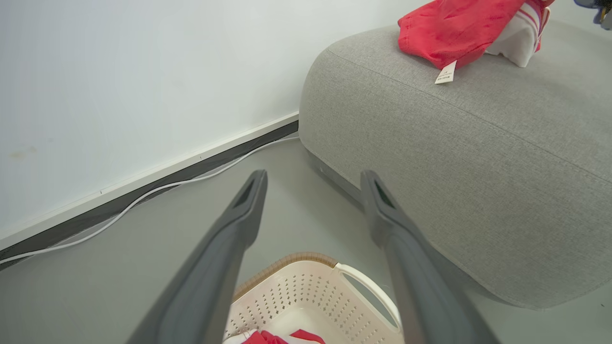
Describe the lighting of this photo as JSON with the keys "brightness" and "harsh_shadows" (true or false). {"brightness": "bright", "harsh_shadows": false}
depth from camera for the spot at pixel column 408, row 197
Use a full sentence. The camera sees the spot at pixel column 408, row 197 at a depth of 357 millimeters.
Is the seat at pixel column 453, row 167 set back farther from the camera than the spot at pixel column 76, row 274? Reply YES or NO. NO
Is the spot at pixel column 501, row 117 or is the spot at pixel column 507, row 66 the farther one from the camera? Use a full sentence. From the camera's viewpoint, the farther of the spot at pixel column 501, row 117 and the spot at pixel column 507, row 66 is the spot at pixel column 507, row 66.
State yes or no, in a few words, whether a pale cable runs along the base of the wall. Yes, a pale cable does.
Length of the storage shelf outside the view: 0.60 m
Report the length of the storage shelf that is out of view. 0.60 m
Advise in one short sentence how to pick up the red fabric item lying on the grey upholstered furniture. Pinch a fold of the loose fabric gently and lift it straight up.
